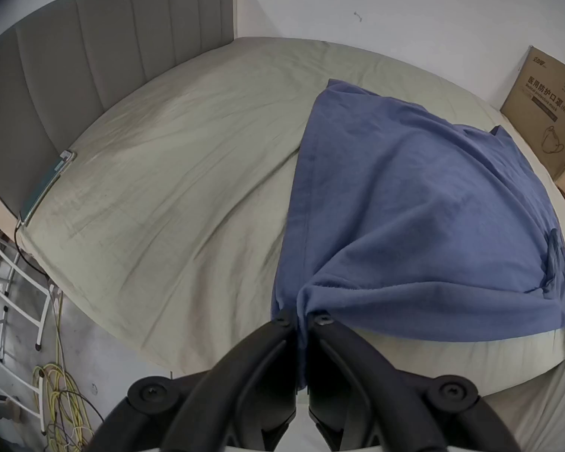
How much distance separates the camera from the spot at [201, 234]? In cm, please. Format: JSON
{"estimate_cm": 18.3}
Is the spot at [331, 204] further away from the camera than the spot at [363, 264]? Format: JSON
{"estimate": true}
please estimate depth for the spot at [419, 196]
In cm, please. Format: JSON
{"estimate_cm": 18.9}
Compute the depth of the spot at [174, 122] in camera coordinates. In cm, please. Format: JSON
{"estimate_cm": 29.0}
In this image, is the spot at [359, 193] over 33 cm away from the camera? Format: JSON
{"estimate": false}
how far away is the spot at [401, 183] from the camera in this shot
In cm, please. Format: JSON
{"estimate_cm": 20.8}
